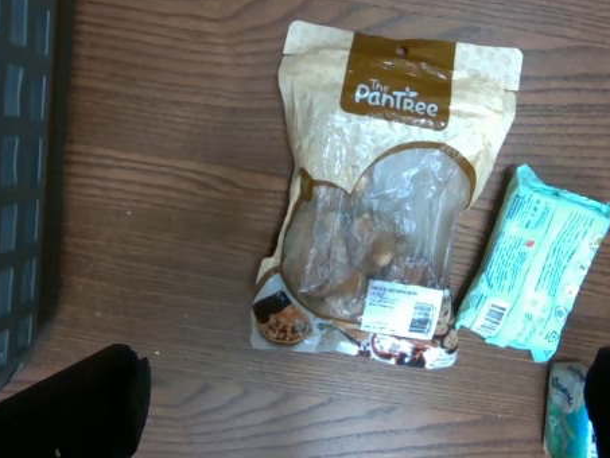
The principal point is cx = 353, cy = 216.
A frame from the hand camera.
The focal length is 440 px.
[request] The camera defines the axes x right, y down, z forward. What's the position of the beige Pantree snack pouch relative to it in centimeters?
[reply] (3.0, -7.1, 28.0)
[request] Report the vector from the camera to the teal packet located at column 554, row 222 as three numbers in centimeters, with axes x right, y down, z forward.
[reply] (13.4, 0.4, 29.2)
